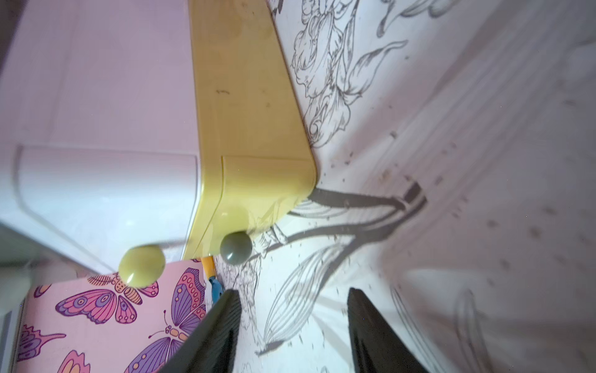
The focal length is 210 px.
Q: Any idea how far the point at x=148, y=236 is from the grey knob at x=235, y=247? Reply in plain English.
A: In the real scene, the point at x=148, y=236 and the grey knob at x=235, y=247 are separated by 2.5 inches, point to point.
Q: Estimate the depth separation of the grey knob at x=235, y=247 relative to the point at x=148, y=236. Reply in plain English.
A: In this image, the grey knob at x=235, y=247 is behind the point at x=148, y=236 by roughly 1.5 inches.
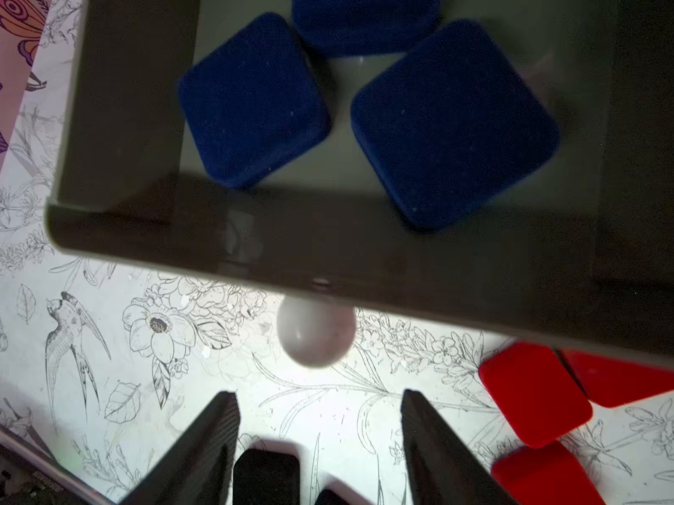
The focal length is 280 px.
Q: Any idea how far the point at x=92, y=43 is from the point at x=511, y=357? Reply in plain English.
A: In the real scene, the point at x=92, y=43 and the point at x=511, y=357 are separated by 11.8 inches, point to point.
Q: Estimate the depth separation of the point at x=511, y=357 relative to the point at x=119, y=30. Reply in plain English.
A: In this image, the point at x=511, y=357 is behind the point at x=119, y=30 by roughly 4.8 inches.
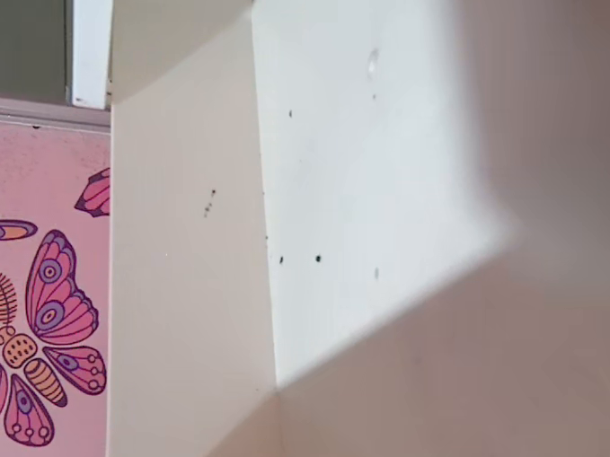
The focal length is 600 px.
Q: Any idea how far the drawer at x=361, y=183 is from the point at x=445, y=9? Reply in plain English.
A: In the real scene, the drawer at x=361, y=183 and the point at x=445, y=9 are separated by 1.8 inches, point to point.
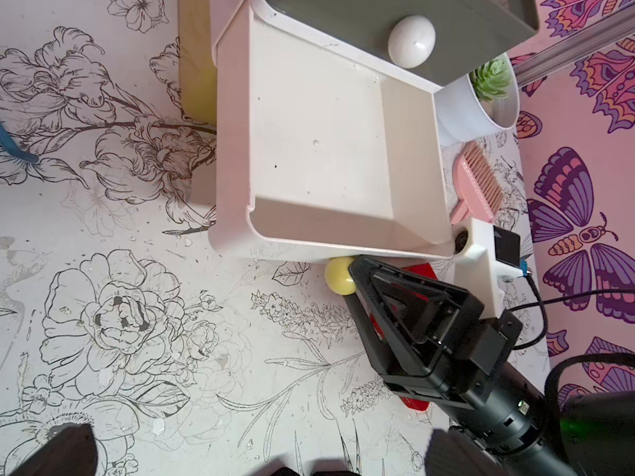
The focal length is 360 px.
Q: Any idea how far the white knob at x=411, y=40 is from the point at x=413, y=62? Reply in plain English.
A: In the real scene, the white knob at x=411, y=40 and the point at x=413, y=62 are separated by 0.5 inches, point to point.
